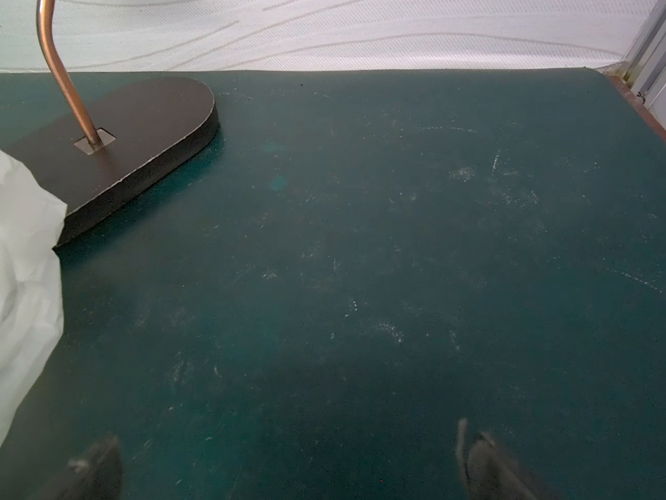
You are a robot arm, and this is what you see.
Tell me which of point (413, 90) and point (419, 462) is more distant from the lens.
point (413, 90)
Which one's further back, point (627, 27) or point (493, 411)?
point (627, 27)
How far is point (388, 478) from where the picture was taken?
~15.7 centimetres
What distance is point (631, 323) from the camera at?
~21.3 centimetres
Kindly provide the distance between point (419, 462) and point (631, 323).
~14.3 centimetres
i need the depth for point (51, 462)
~14.8 centimetres
Between point (51, 462) and point (493, 411), how far is it?
~21.3 centimetres
